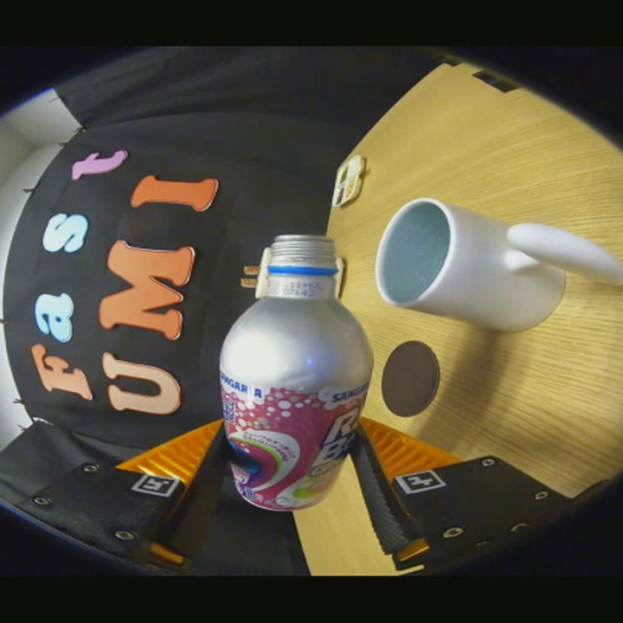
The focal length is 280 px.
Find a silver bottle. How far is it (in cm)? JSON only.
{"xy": [297, 363], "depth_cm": 9.4}
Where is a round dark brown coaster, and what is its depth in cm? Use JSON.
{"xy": [410, 378], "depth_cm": 26.2}
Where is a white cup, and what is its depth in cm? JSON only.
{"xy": [470, 264], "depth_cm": 10.6}
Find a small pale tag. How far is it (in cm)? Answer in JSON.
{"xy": [348, 180], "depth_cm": 46.5}
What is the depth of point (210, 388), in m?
0.94
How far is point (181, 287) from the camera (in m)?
0.81
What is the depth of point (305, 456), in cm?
10.6
